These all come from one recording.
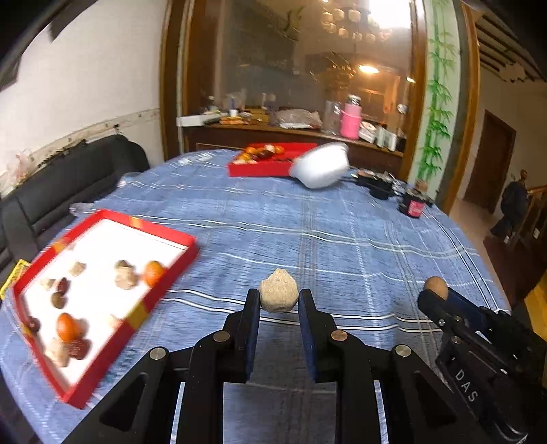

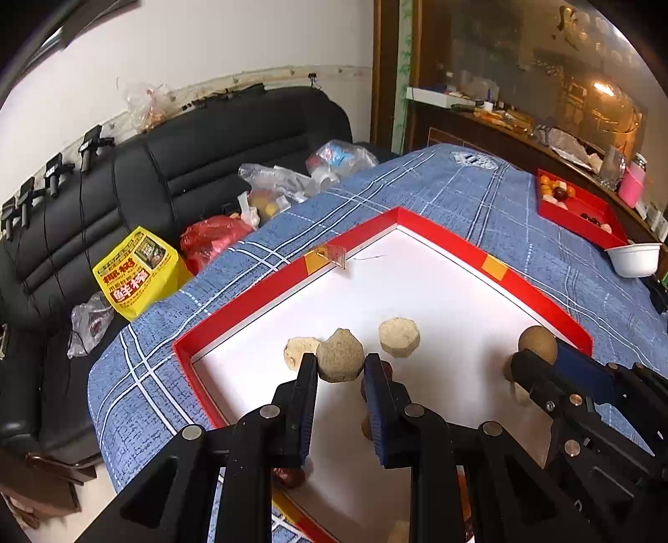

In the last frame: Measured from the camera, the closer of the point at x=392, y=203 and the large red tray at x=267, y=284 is the large red tray at x=267, y=284.
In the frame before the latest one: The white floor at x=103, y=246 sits 26.4 cm from the camera.
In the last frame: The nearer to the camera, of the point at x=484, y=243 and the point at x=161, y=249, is the point at x=484, y=243.
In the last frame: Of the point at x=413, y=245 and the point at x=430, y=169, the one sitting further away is the point at x=430, y=169.
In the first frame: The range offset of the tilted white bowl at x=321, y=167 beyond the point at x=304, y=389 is 26.0 cm.
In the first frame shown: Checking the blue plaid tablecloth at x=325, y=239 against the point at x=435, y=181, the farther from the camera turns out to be the point at x=435, y=181.
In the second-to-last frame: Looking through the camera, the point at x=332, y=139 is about 74.6 cm away.
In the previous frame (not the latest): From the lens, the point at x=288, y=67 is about 79.0 cm away.
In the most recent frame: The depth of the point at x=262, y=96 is 89.2 cm.
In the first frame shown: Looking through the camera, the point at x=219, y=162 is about 59.9 cm away.
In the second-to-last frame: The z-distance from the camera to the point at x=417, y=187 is 38.0 cm.
